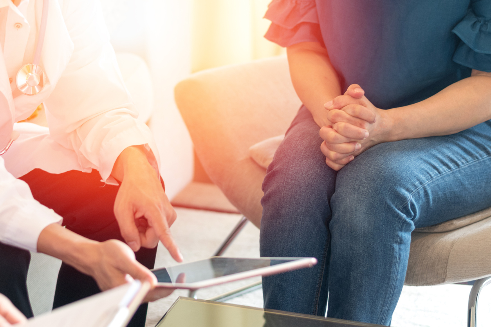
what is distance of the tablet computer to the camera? About 89.4 centimeters.
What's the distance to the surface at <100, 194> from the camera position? Roughly 115.8 centimeters from the viewpoint.
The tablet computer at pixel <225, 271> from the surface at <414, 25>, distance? About 65.1 centimeters.
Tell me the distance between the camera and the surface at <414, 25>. It's about 125.1 centimeters away.
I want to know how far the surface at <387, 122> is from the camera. 123.6 centimeters or so.
